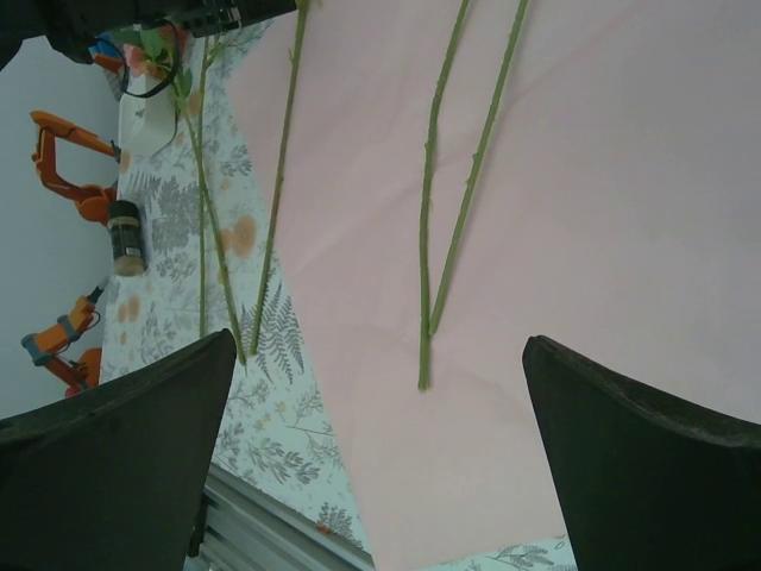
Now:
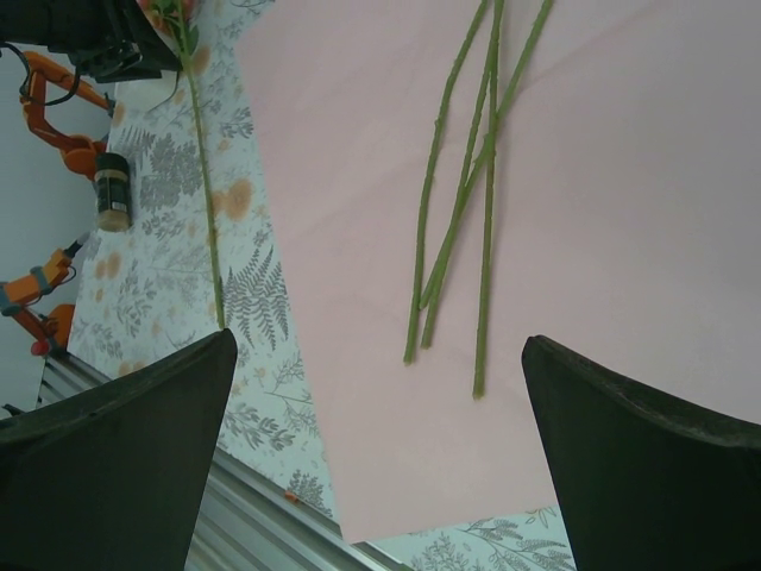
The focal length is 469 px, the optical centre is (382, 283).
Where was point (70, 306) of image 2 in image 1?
[97, 350]
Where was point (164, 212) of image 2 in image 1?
[176, 253]
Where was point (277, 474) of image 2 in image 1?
[306, 507]
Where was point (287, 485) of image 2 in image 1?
[316, 518]
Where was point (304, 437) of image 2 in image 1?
[329, 469]
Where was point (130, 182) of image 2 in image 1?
[141, 227]
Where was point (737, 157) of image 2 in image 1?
[735, 158]
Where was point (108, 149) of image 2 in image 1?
[119, 196]
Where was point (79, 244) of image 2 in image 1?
[100, 289]
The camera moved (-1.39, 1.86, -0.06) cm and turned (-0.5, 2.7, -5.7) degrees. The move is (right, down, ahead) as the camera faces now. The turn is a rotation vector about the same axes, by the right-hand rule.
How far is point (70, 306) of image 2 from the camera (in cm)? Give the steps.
In image 1: (97, 350)
Lens distortion: small
With the camera's turn undone = (97, 350) rotated by (0.5, -2.7, 5.7) degrees = (61, 317)
Shift in y = 317 - 306 = 11 px
Pixels from centre = 317 - 283 = 34 px
Depth = (focal length * move down - pixels from centre * move ahead) / shift = (469 * 1.86 - 34 * (-0.06)) / 11 = (872.34 - (-2.04)) / 11 = 874.38 / 11 = 79.5 cm
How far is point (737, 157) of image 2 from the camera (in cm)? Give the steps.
In image 1: (735, 158)
Lens distortion: small
With the camera's turn undone = (735, 158) rotated by (0.5, -2.7, 5.7) degrees = (713, 191)
Shift in y = 191 - 157 = 34 px
Pixels from centre = 191 - 283 = -92 px
Depth = (focal length * move down - pixels from centre * move ahead) / shift = (469 * 1.86 - (-92) * (-0.06)) / 34 = (872.34 - 5.52) / 34 = 866.82 / 34 = 25.5 cm
